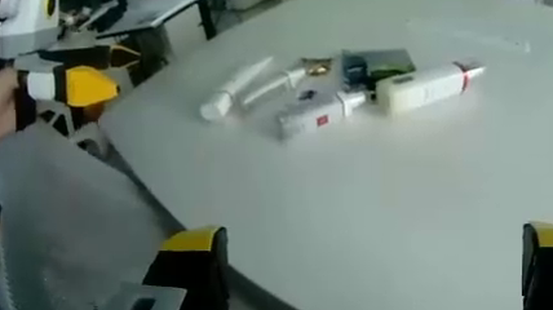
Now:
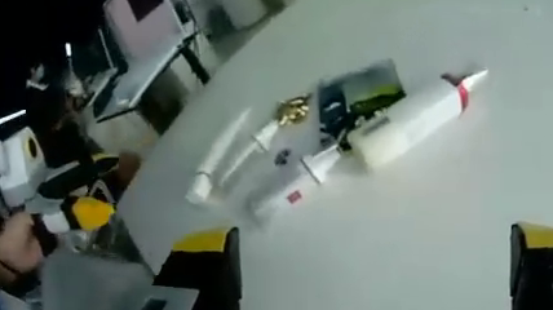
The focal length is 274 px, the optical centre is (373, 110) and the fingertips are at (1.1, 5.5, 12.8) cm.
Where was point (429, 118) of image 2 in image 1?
[439, 87]
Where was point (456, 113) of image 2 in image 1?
[458, 91]
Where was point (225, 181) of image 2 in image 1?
[248, 102]
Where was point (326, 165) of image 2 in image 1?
[354, 102]
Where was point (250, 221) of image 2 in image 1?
[271, 137]
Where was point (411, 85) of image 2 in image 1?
[424, 66]
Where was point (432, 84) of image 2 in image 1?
[445, 65]
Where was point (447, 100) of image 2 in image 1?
[456, 76]
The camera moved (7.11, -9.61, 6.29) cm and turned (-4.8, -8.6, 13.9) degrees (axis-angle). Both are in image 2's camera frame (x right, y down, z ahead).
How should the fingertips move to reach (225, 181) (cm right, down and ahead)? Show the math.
Same point in image 1: (248, 102)
Lens distortion: too large to triangulate
Depth by eye ~ 30.4 cm
Right of the camera ~ -18.8 cm
Down from the camera ~ 9.0 cm
Offset = (right, down, depth) - fingertips = (-18.8, 9.0, 30.4) - (1.1, 5.5, 12.8) = (-19.9, 3.5, 17.6) cm
Is that point where the fingertips would close? no
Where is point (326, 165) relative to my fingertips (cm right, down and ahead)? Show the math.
Same point in image 1: (354, 102)
Lens distortion: small
Corrected for the turn = (354, 102) rotated by (4.8, 8.6, -13.9) degrees = (391, 79)
Shift in y = 79 - 165 = -86 px
Pixels from centre = 79 - 110 = -31 px
Depth = (focal length * move down - pixels from centre * move ahead) / shift = (274 * (-9.61) - (-31) * 6.29) / (-86) = (-2633.14 - (-194.99)) / (-86) = -2438.15 / (-86) = 28.4 cm
Right of the camera ~ -5.0 cm
Down from the camera ~ 5.9 cm
Offset = (right, down, depth) - fingertips = (-5.0, 5.9, 28.4) - (1.1, 5.5, 12.8) = (-6.1, 0.4, 15.6) cm
Is that point where the fingertips would close? no
